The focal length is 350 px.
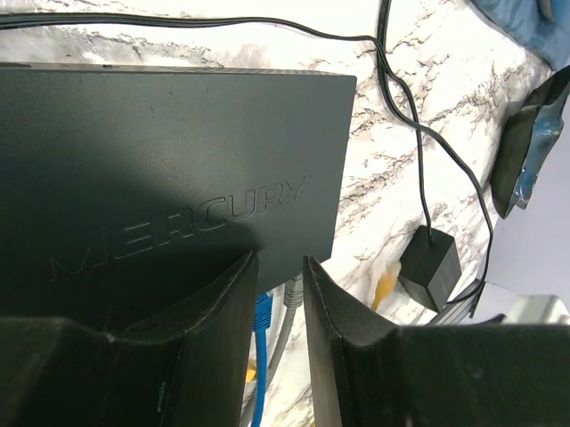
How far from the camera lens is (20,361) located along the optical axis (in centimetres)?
3.2

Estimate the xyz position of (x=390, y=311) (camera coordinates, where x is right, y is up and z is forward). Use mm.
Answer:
(115, -105, 388)

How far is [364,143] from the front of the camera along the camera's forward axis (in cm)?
22.9

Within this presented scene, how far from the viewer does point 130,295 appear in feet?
0.382

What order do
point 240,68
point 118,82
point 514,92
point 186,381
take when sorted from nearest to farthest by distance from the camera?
point 186,381, point 118,82, point 240,68, point 514,92

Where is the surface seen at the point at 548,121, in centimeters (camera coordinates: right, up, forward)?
(38.2, 14.1, 50.4)

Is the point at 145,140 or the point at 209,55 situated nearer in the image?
the point at 145,140

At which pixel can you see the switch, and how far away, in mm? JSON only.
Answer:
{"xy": [169, 160], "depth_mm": 109}

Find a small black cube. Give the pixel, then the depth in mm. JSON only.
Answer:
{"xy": [429, 265], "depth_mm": 333}

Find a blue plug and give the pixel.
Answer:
[261,313]

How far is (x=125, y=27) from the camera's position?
0.356 ft

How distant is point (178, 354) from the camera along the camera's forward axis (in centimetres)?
6.1

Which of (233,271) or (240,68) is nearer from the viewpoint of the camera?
(233,271)

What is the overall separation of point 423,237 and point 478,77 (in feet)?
0.530

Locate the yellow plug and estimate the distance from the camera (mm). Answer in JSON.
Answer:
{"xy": [385, 285], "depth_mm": 341}

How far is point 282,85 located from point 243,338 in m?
0.093

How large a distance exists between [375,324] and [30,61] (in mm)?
115

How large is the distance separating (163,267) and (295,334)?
0.159 meters

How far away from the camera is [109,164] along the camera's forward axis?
0.096 metres

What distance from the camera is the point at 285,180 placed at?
15.0 cm

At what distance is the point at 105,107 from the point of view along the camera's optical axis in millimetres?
91
